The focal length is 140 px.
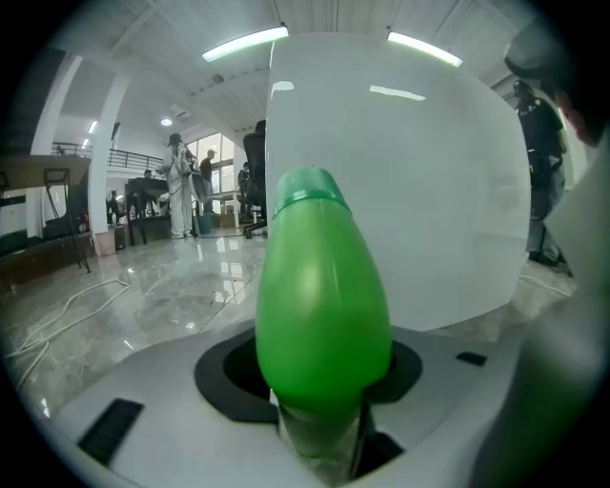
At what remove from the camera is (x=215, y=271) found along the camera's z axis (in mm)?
568

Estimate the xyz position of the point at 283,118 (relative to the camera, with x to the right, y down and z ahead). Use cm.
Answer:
(-3.5, -18.0, 16.6)

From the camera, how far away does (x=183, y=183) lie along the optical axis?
155.2 cm

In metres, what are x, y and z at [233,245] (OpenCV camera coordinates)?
(-0.614, 0.011, 1.122)

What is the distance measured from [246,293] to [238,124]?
196.59 inches

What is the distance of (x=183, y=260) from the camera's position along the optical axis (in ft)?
2.329

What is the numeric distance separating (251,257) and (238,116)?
4387mm

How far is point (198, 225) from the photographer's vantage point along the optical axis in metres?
2.097

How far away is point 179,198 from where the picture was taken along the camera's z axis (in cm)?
157.7

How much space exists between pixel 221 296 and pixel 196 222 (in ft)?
7.876

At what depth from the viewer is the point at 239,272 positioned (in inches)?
21.90

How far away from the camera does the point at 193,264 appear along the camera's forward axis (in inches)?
25.63

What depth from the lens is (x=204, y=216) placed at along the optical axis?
2.149 meters
